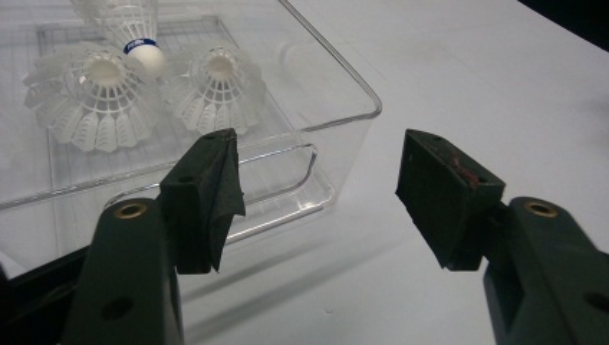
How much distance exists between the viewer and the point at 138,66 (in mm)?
217

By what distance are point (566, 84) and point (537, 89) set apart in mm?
56

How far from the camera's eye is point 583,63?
420 mm

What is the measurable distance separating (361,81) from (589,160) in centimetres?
26.6

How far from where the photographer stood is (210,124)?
0.222 m

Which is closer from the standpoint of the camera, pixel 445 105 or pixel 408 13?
pixel 445 105

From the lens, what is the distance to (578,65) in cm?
41.5

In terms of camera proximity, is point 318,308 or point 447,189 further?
point 318,308

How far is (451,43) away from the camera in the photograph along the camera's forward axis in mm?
389

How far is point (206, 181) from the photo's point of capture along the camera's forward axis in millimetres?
80

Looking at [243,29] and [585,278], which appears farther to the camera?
[243,29]

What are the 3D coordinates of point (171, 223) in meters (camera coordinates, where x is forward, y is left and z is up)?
(0.077, 0.033, -0.013)

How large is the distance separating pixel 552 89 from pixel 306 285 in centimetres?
37.9

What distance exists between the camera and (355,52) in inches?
13.09

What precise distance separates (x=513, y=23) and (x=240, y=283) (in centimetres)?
55.1

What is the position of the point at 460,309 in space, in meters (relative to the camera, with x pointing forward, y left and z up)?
(0.171, -0.086, -0.075)

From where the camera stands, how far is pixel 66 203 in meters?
0.097
